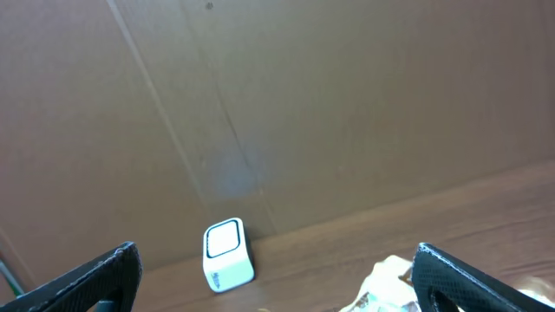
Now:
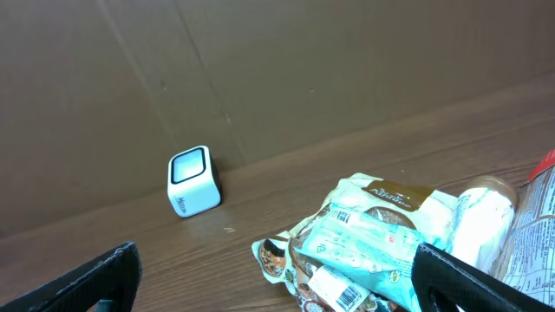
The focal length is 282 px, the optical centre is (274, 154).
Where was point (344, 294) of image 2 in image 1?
out of view
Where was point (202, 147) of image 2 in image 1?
[236, 220]
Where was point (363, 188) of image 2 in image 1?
[400, 277]
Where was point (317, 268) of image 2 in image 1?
out of view
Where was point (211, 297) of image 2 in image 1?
out of view
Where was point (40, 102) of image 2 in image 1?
[92, 175]
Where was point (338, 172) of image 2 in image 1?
[371, 250]
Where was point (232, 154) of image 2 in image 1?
[264, 224]
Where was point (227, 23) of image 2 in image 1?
[262, 108]
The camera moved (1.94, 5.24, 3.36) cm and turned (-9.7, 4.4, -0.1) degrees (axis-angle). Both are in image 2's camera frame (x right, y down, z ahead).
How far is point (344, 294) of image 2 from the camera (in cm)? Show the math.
Same point in image 1: out of view, so can't triangulate
Depth ≈ 26.1 cm
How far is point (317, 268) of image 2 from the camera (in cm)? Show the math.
Same point in image 1: out of view, so can't triangulate
Depth ≈ 28.2 cm
